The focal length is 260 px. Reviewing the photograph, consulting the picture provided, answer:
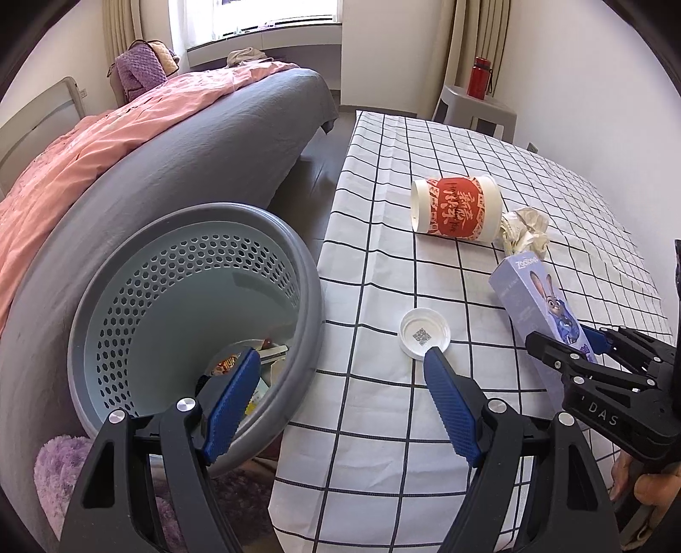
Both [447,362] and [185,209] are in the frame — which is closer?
[447,362]

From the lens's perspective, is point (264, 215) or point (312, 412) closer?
point (312, 412)

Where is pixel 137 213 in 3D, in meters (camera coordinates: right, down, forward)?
(-0.285, -0.107, 0.271)

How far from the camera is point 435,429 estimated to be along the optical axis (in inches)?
5.93

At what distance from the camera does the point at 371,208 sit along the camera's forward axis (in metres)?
0.272

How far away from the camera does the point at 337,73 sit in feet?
5.420

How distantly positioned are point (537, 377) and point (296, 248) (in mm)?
232

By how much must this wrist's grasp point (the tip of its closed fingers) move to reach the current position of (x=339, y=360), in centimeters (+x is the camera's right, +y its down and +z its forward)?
(-0.1, 1.3, 4.4)

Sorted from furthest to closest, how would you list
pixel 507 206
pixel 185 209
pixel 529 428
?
pixel 507 206
pixel 185 209
pixel 529 428

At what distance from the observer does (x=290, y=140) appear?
0.702m

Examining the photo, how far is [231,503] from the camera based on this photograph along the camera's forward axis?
0.247m

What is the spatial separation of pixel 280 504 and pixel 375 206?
28.1cm

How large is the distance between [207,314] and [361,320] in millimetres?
265

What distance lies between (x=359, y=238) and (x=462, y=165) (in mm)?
260

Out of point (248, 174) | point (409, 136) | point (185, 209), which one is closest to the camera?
point (185, 209)

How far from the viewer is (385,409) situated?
15.8 cm

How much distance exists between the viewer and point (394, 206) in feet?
0.905

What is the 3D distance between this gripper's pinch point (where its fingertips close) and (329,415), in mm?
50

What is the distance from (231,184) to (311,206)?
584 millimetres

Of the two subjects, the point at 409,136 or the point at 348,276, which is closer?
the point at 348,276

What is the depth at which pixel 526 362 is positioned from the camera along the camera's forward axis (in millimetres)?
177

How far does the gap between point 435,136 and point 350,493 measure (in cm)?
54.0

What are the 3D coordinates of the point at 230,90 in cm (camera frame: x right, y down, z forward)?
(-30.0, -54.0, 50.6)

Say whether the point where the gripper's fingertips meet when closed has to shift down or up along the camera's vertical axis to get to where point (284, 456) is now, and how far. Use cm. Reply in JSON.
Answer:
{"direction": "down", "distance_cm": 6.8}

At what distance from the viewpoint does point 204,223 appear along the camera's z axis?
257mm

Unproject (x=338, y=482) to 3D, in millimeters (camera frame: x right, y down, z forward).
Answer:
(-2, 117, 128)

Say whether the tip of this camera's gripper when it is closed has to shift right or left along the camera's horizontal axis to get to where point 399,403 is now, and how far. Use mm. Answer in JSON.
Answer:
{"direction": "right", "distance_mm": 39}
